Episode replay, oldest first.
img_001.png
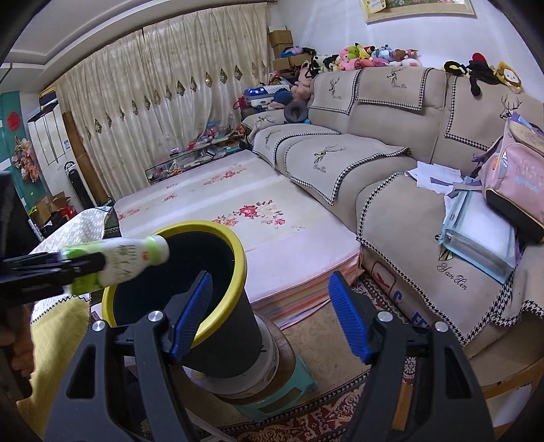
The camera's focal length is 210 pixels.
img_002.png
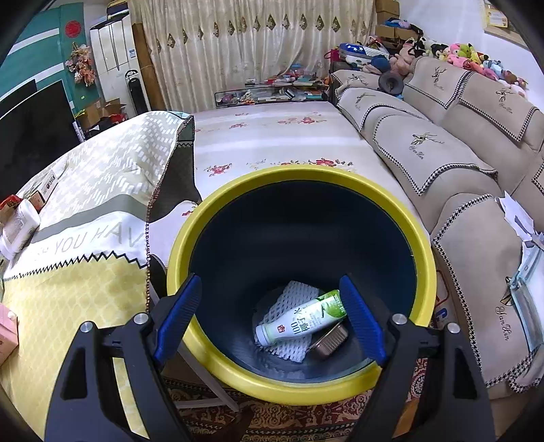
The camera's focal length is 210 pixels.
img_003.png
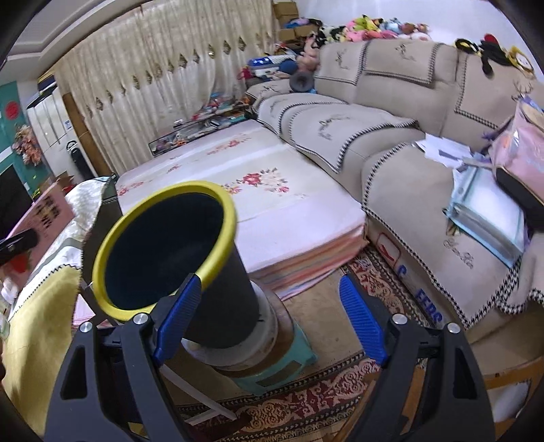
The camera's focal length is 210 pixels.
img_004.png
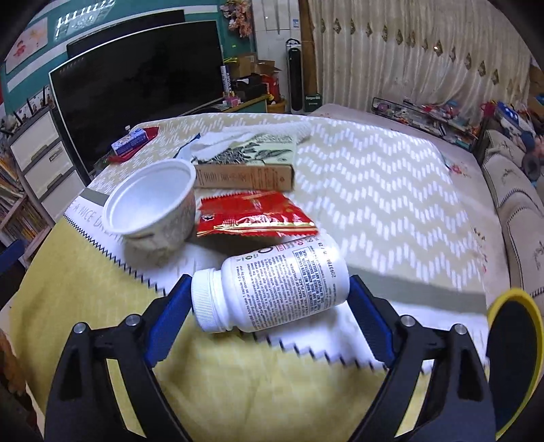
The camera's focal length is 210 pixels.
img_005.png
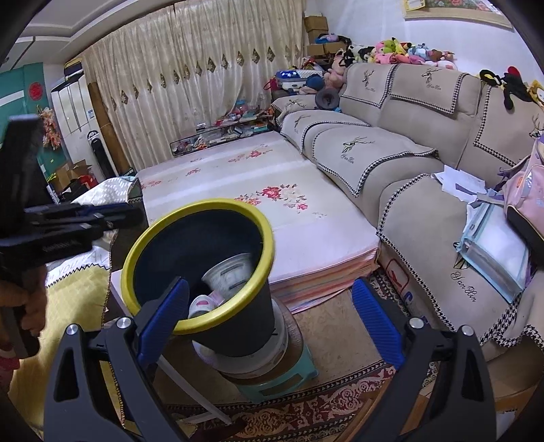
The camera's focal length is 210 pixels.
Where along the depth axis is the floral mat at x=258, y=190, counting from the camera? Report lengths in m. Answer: 1.26 metres.
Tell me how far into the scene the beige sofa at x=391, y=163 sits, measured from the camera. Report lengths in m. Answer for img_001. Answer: 0.80 metres.
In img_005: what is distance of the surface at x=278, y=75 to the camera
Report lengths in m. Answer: 1.85 metres.
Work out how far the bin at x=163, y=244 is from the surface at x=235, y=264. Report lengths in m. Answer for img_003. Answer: 0.18 metres.
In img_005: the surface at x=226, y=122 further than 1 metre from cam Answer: Yes.
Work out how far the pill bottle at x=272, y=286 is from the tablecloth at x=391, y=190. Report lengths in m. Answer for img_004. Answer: 0.17 metres.
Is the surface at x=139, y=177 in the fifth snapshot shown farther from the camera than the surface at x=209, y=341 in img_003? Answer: Yes.
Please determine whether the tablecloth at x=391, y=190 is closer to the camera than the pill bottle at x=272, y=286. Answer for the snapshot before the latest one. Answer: No.
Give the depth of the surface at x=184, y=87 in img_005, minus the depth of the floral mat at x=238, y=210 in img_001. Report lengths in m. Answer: 0.84 metres.
